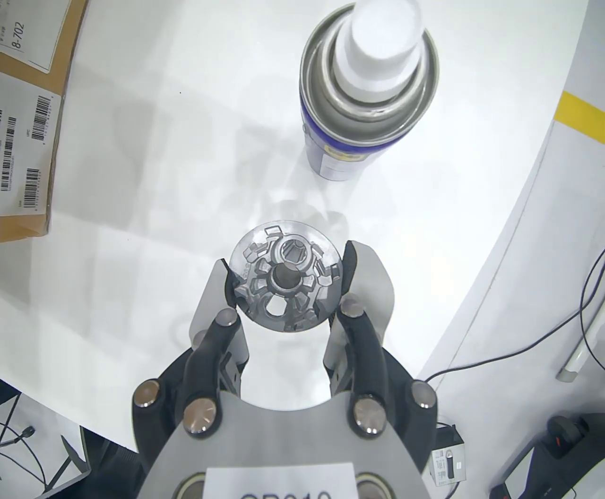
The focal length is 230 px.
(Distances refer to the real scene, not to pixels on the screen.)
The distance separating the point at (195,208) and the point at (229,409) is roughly 6.2 inches.
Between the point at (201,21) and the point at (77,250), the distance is 8.6 inches.
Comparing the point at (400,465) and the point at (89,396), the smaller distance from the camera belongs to the point at (400,465).
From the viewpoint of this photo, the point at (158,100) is 6.5 inches away.
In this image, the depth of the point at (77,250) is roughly 8.0 inches.
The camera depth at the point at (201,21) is 5.8 inches.
